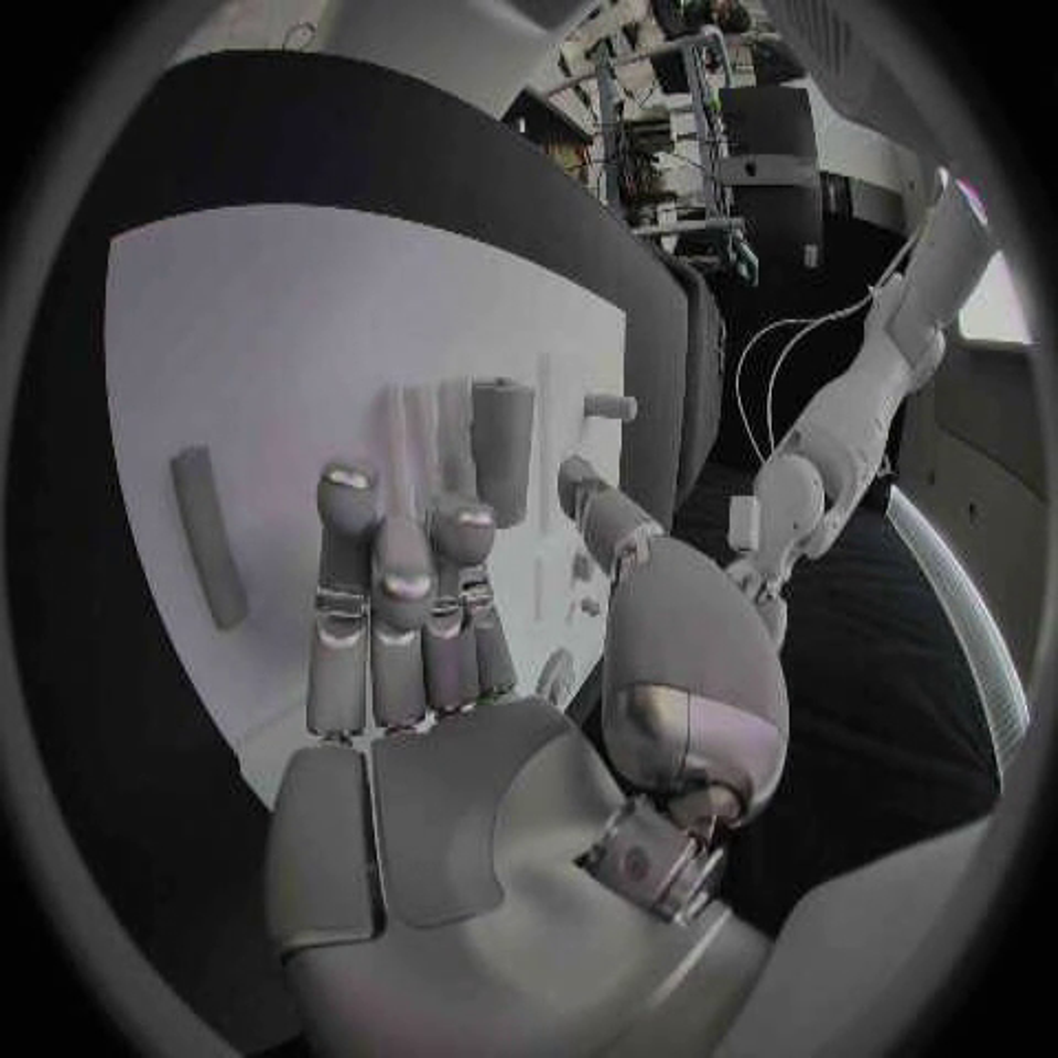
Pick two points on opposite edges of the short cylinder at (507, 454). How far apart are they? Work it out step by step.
Real span ≈ 2.9 cm
Endpoints: (472, 454), (530, 454)
Span in the image = 530 − 472 = 58 px
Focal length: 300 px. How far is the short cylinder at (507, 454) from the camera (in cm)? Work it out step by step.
Depth = focal length × real span ÷ span in the image = 300 × 2.9 ÷ 58 = 15.0 cm
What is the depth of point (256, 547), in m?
0.086
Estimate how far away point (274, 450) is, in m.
0.086
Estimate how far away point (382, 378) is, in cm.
11.3
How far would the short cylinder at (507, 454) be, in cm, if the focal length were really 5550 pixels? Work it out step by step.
Depth = focal length × real span ÷ span in the image = 5550 × 2.9 ÷ 58 = 277.5 cm
